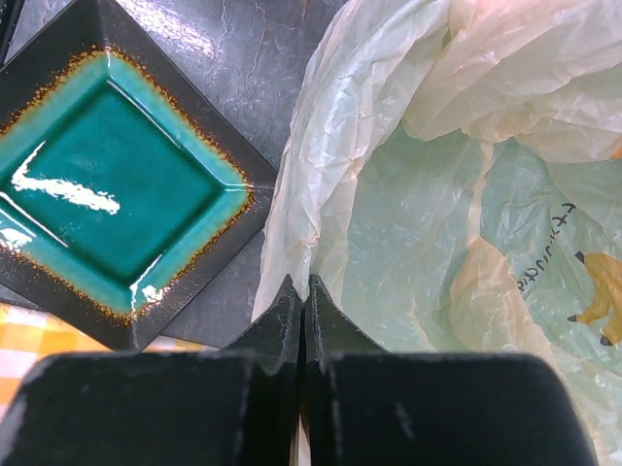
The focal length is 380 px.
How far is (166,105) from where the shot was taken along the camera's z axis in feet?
0.967

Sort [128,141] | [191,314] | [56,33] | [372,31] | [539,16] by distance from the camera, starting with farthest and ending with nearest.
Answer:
[191,314] → [128,141] → [56,33] → [539,16] → [372,31]

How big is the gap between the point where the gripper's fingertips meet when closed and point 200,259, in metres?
0.207

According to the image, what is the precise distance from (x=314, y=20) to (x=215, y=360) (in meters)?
0.360

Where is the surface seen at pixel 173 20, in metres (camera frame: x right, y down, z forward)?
(-0.107, -0.168, 0.297)

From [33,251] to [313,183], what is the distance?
0.896 ft

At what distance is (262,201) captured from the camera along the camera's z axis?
338 millimetres

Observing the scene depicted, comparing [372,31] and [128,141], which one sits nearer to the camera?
[372,31]

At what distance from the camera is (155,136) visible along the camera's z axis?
0.991 feet

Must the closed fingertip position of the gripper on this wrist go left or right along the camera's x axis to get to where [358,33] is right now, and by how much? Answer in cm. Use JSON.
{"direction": "right", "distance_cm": 1.9}

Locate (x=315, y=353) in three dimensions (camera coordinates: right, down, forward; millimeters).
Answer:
(1, 25, 79)

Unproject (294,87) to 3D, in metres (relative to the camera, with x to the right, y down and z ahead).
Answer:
(-0.013, -0.132, 0.341)

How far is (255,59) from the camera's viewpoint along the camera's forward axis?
32.4 centimetres

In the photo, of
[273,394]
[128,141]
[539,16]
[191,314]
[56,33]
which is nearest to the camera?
[273,394]

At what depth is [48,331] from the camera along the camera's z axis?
1.027 ft

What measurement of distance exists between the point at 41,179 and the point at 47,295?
0.093 metres

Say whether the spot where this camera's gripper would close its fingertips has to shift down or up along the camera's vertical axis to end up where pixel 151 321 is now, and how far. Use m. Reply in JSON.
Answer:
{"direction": "down", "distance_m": 0.056}

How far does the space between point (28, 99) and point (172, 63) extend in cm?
10.2

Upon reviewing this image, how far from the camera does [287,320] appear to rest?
0.099m

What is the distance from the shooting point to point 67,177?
289mm

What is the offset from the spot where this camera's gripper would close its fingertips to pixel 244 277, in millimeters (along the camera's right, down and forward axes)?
(-61, 21, 218)

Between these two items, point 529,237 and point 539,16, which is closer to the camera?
point 539,16

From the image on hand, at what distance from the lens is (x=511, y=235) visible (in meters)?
0.285

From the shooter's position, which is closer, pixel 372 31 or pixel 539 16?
pixel 372 31

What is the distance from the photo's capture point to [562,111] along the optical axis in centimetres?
21.1

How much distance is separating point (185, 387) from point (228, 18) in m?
0.341

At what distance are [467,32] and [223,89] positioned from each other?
0.223 metres
